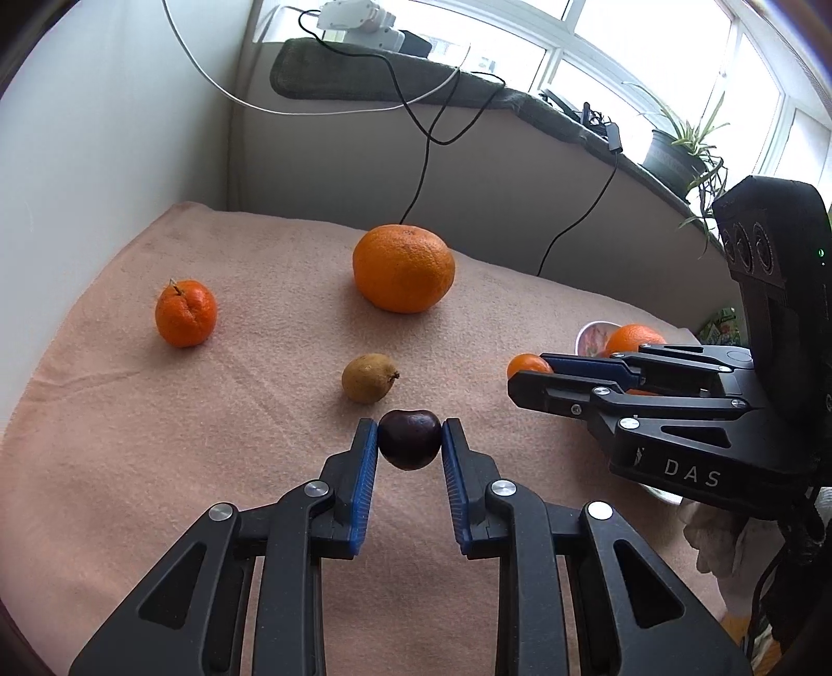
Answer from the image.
[request] Advising a photographer using on-camera flash on two matching objects: which risks being overexposed, the dark cherry seen at [410, 440] or the large orange seen at [403, 268]?
A: the dark cherry
B: the large orange
[reply] A
[request] When the small mandarin seen at [185, 313] and the large orange seen at [403, 268] are slid together sideways, which edge of the small mandarin seen at [185, 313] makes contact, right or left?
A: left
B: right
[reply] B
[request] To keep the small mandarin seen at [185, 313] in view, which half of the photo should you cover, the left or right?
A: right
B: left
[reply] A
[request] Suppose we store range-from-camera for the dark cherry seen at [410, 440] and the large orange seen at [403, 268]. Which gets the minimum of the two ranges, the large orange seen at [403, 268] or the dark cherry seen at [410, 440]?
A: the dark cherry
B: the large orange
[reply] A
